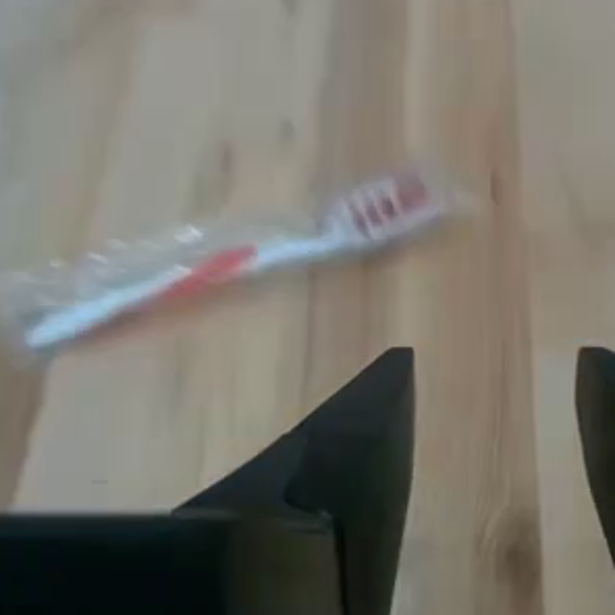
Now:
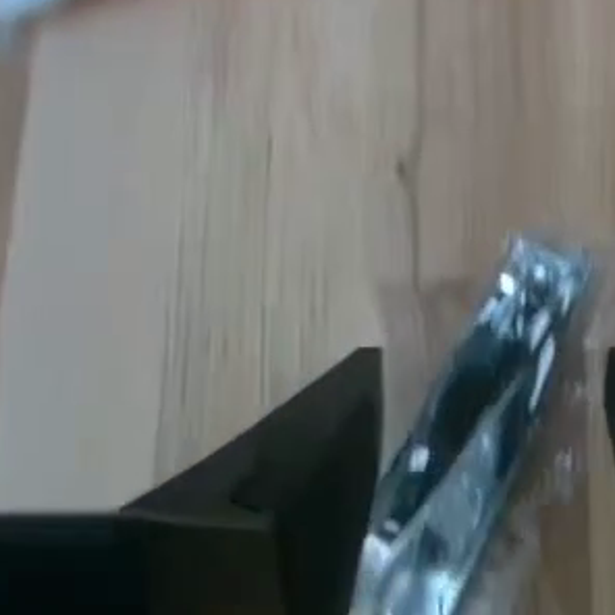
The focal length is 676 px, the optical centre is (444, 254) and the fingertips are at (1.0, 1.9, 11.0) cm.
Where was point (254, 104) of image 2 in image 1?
[194, 418]
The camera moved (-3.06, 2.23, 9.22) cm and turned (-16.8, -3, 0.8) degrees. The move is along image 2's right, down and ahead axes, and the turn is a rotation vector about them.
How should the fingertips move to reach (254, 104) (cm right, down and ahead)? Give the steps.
Same point in image 1: (194, 418)
Lens distortion: small
Corrected for the turn = (194, 418) rotated by (16.8, 3, -0.8) degrees = (241, 219)
Parallax in y = 219 - 104 = 115 px
Pixels from centre = 219 - 254 = -35 px
Depth = (focal length * move down - pixels from centre * move ahead) / parallax = (676 * 2.23 - (-35) * 9.22) / 115 = (1507.48 - (-322.7)) / 115 = 1830.18 / 115 = 15.9 cm
Right of the camera = (x - centre x) * depth / focal length = (254 - 444) * 15.9 / 676 = -4.5 cm
Down from the camera = (y - centre y) * depth / focal length = (104 - 254) * 15.9 / 676 = -3.5 cm
Offset = (right, down, depth) - fingertips = (-4.5, -3.5, 15.9) - (1.0, 1.9, 11.0) = (-5.5, -5.4, 4.9) cm
If I closed now, would that point be between the fingertips? no
